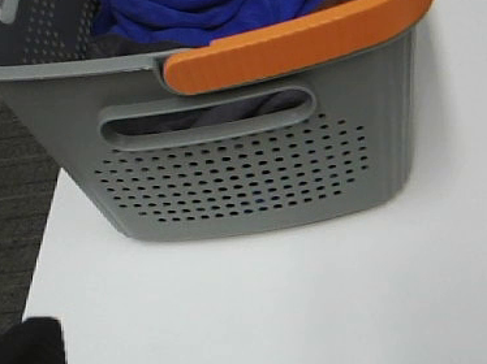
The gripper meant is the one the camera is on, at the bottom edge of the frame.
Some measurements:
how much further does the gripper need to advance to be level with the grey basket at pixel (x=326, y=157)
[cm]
28.0
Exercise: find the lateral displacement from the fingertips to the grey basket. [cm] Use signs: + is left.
-3.2
